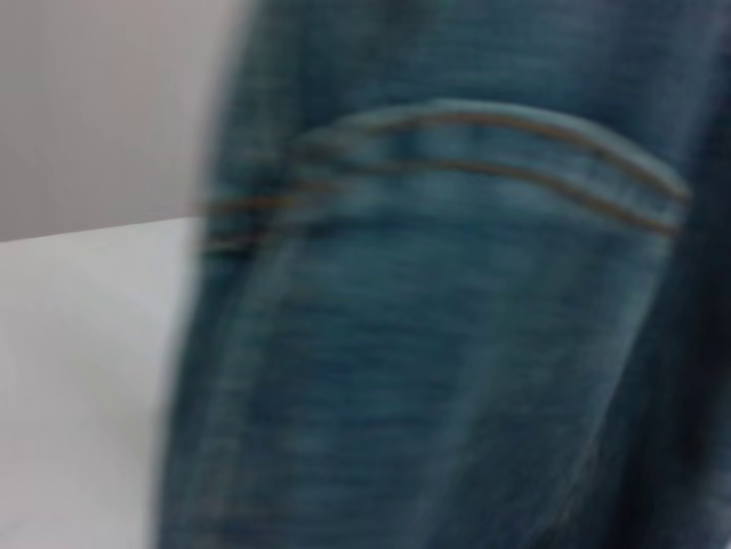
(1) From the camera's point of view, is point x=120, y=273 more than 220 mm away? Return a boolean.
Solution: True
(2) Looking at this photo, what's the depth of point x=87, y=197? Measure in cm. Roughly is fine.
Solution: 64 cm
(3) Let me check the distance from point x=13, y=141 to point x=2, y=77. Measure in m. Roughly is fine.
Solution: 0.05 m
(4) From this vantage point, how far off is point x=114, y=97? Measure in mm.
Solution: 615 mm
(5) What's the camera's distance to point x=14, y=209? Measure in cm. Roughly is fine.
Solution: 61 cm
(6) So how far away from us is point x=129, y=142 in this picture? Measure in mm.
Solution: 636 mm
